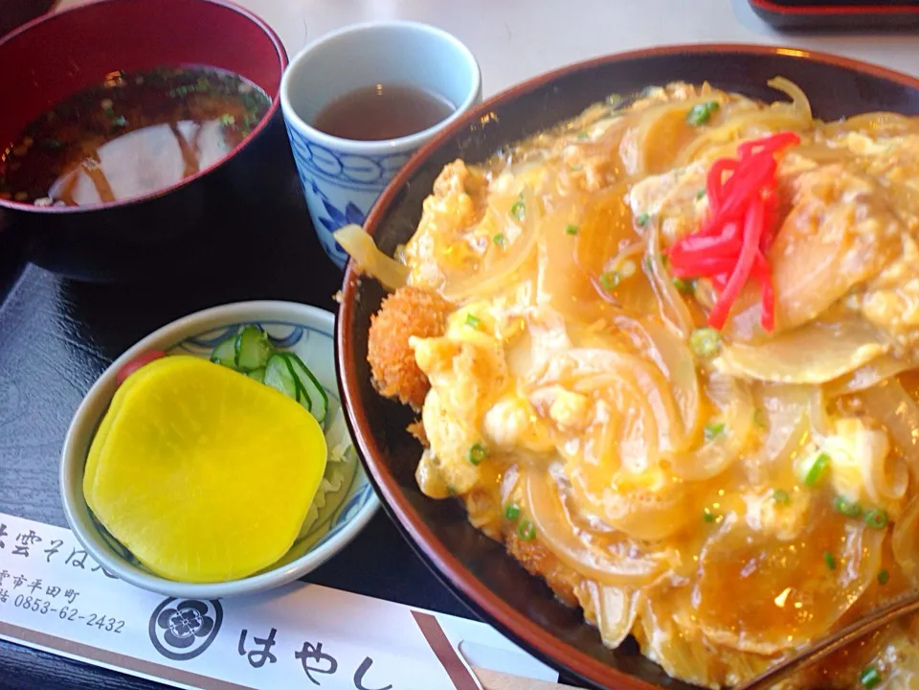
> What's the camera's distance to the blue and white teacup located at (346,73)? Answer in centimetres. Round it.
The blue and white teacup located at (346,73) sits about 38cm away.
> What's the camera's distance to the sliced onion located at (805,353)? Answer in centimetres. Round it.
The sliced onion located at (805,353) sits about 26cm away.
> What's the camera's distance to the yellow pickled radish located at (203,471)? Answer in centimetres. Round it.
The yellow pickled radish located at (203,471) sits about 33cm away.
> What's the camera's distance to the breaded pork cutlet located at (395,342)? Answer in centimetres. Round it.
The breaded pork cutlet located at (395,342) sits about 29cm away.
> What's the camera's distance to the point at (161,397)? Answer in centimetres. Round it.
The point at (161,397) sits about 34cm away.
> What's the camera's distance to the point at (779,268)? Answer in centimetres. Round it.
The point at (779,268) sits about 27cm away.
